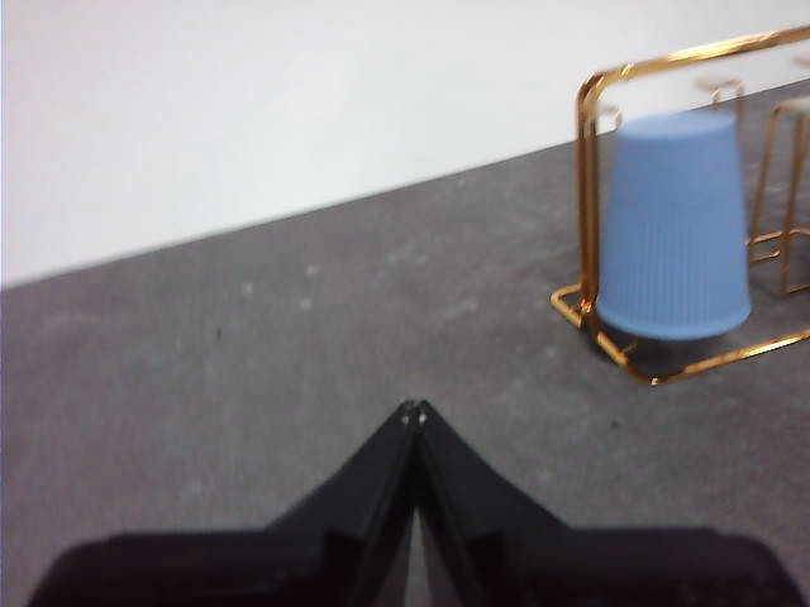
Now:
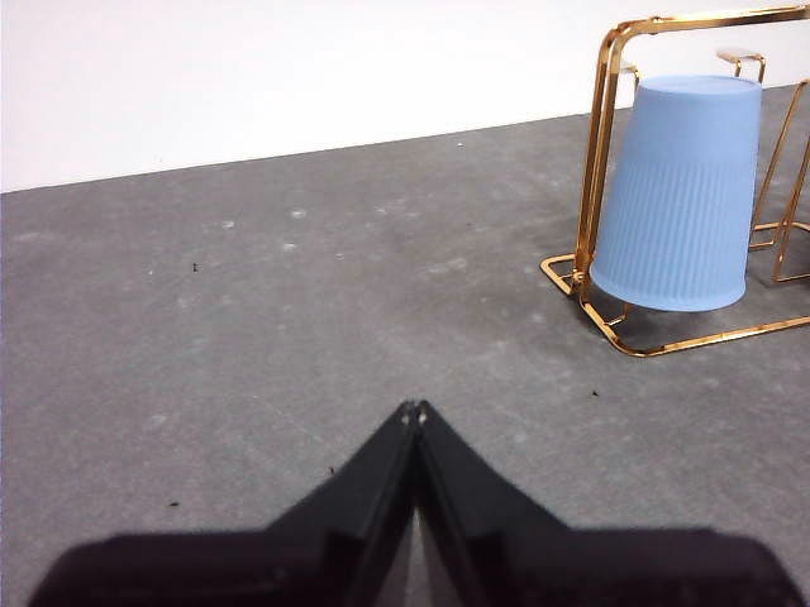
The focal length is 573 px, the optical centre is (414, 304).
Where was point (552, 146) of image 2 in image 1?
[552, 177]
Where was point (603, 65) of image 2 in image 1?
[580, 113]
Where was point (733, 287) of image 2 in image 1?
[736, 310]
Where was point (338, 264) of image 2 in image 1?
[354, 317]
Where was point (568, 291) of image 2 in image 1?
[579, 323]
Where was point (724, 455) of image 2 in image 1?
[747, 477]
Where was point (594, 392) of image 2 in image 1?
[613, 424]
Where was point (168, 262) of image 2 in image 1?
[194, 330]
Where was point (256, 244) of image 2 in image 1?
[275, 305]
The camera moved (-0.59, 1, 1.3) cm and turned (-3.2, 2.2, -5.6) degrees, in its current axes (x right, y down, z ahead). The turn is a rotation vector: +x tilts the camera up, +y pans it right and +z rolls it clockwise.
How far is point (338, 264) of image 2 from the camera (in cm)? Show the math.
In image 1: (354, 317)
Lens distortion: small
Without the rotation = (354, 317) rotated by (3.2, -2.2, 5.6) degrees = (332, 278)
Disparity in y = 278 - 264 = 14 px
Pixels from centre = 278 - 304 = -26 px
Depth = (focal length * move down - pixels from centre * move ahead) / disparity = (573 * 1 - (-26) * 1.3) / 14 = (573 - (-33.8)) / 14 = 606.8 / 14 = 43.3 cm
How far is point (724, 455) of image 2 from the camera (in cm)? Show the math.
In image 1: (747, 477)
Lens distortion: small
Without the rotation = (747, 477) rotated by (3.2, -2.2, 5.6) degrees = (697, 469)
Disparity in x = 697 - 724 = -27 px
Pixels from centre = 697 - 414 = 283 px
Depth = (focal length * move right - pixels from centre * move ahead) / disparity = (573 * (-0.59) - 283 * 1.3) / (-27) = (-338.07 - 367.9) / (-27) = -705.97 / (-27) = 26.1 cm
